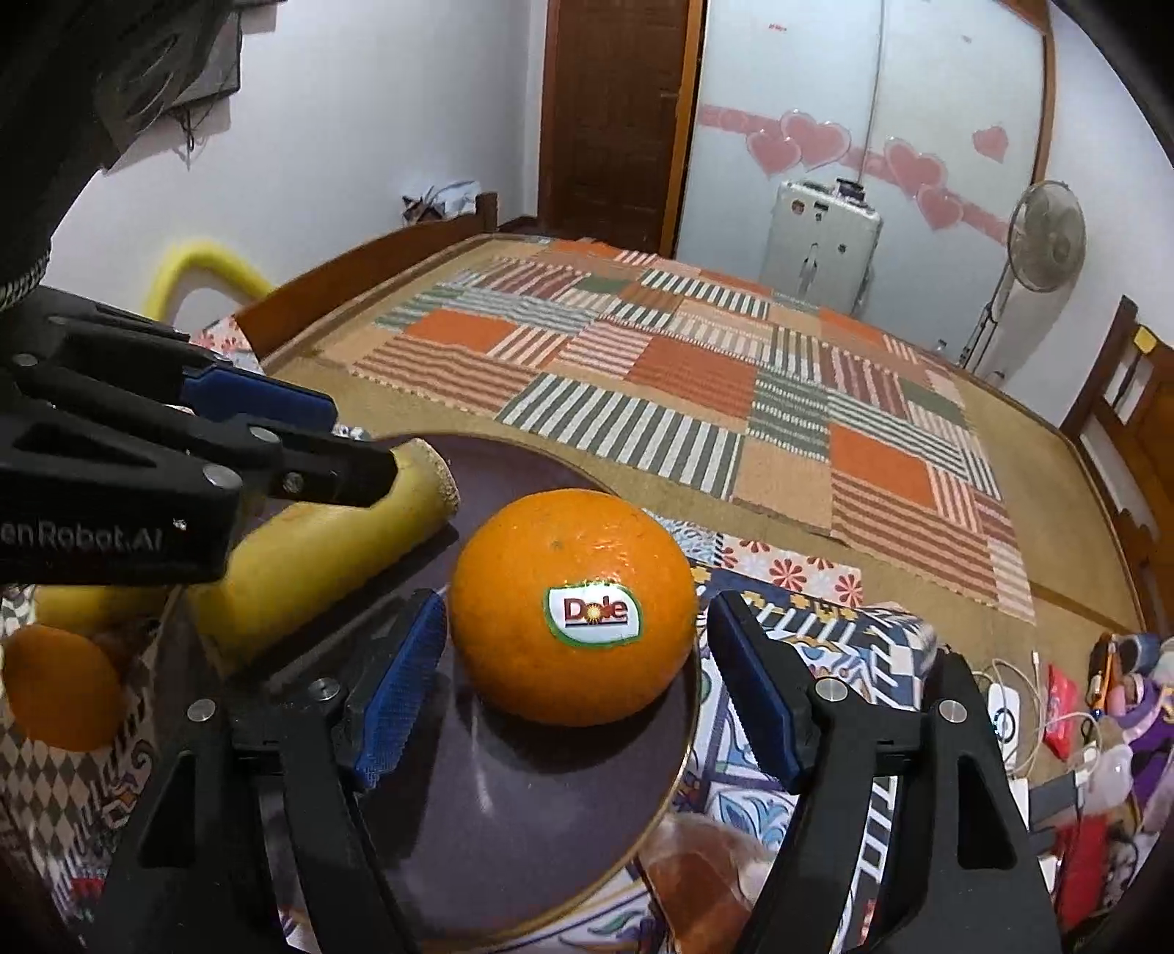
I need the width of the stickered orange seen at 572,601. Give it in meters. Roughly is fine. ~0.06 m.
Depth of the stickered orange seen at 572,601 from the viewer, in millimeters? ~96 mm.
